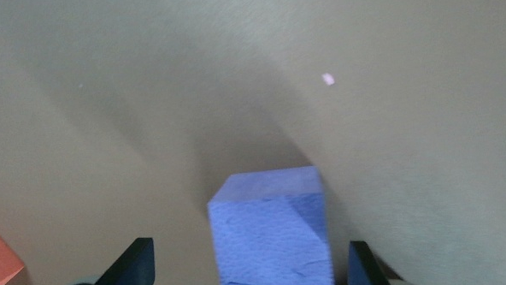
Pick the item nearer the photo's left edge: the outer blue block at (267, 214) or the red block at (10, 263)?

the red block

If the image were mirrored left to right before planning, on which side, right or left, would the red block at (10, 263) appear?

right

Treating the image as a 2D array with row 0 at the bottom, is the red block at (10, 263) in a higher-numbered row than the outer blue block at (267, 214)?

no

